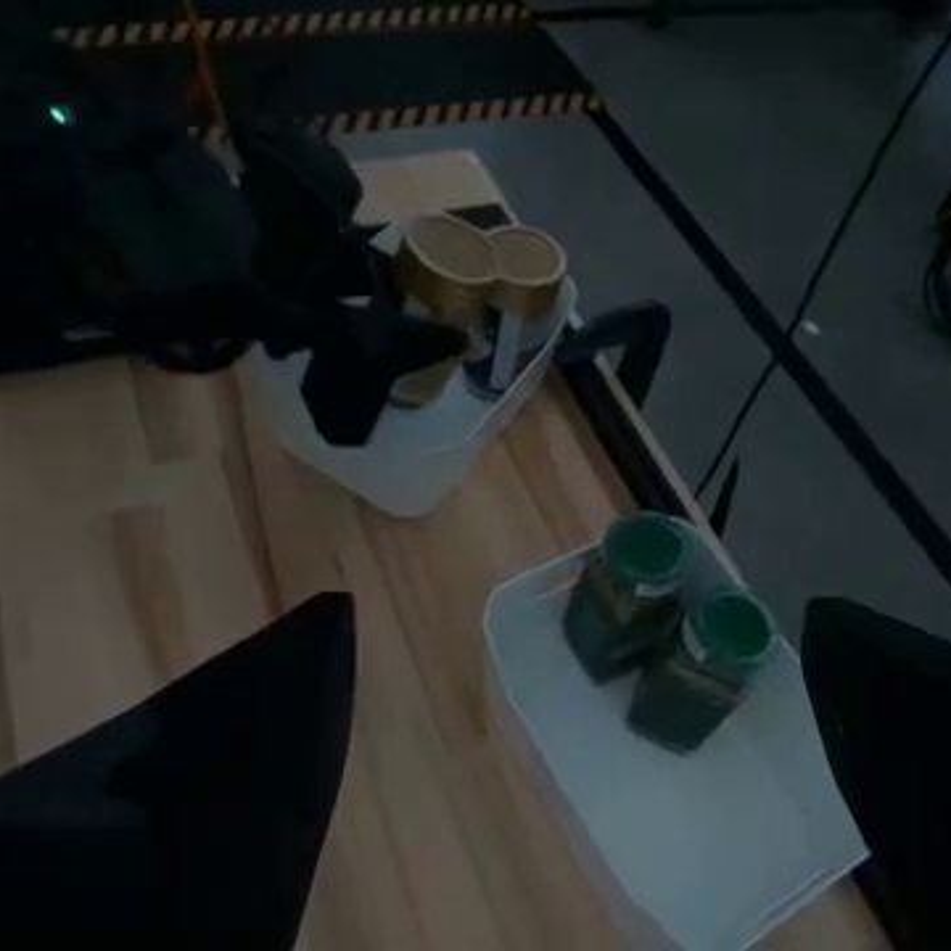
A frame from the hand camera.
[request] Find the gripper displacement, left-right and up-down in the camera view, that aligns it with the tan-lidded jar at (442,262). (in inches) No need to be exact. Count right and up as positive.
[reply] [-2, 0]
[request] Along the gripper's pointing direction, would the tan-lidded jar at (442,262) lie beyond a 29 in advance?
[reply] No
